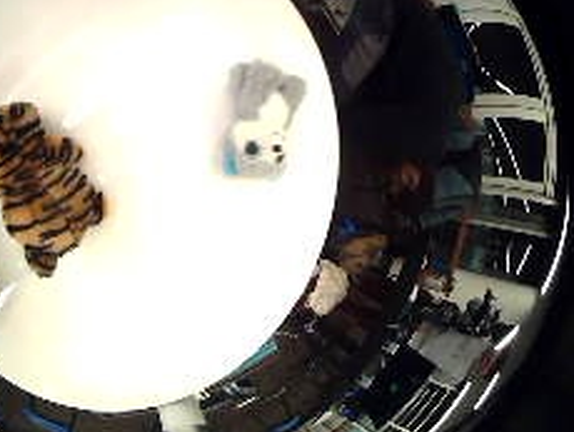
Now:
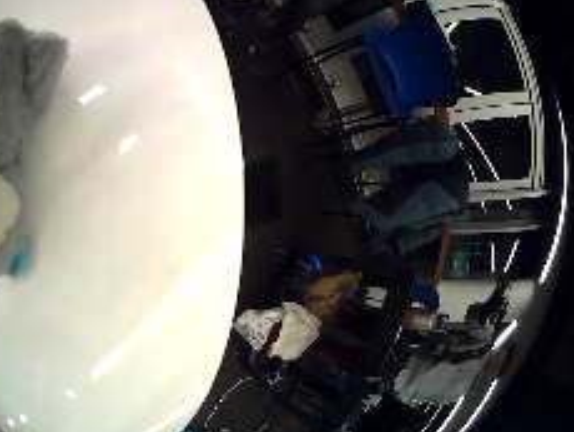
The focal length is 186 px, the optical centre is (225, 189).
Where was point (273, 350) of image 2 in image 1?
[310, 300]
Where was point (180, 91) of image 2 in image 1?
[317, 103]
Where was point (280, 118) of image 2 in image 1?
hidden
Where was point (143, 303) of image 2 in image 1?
[304, 200]
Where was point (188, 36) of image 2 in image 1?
[315, 71]
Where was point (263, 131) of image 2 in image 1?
hidden
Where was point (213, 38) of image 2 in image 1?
[324, 71]
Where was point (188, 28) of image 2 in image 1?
[314, 65]
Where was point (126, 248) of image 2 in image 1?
[302, 172]
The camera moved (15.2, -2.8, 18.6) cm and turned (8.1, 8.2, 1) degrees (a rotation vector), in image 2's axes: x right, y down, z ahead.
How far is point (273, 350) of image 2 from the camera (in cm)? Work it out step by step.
In image 1: (310, 300)
Lens distortion: too large to triangulate
Estimated depth ≈ 75.5 cm
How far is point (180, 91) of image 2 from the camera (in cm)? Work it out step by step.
In image 1: (317, 103)
Lens distortion: too large to triangulate
Estimated depth ≈ 14.1 cm
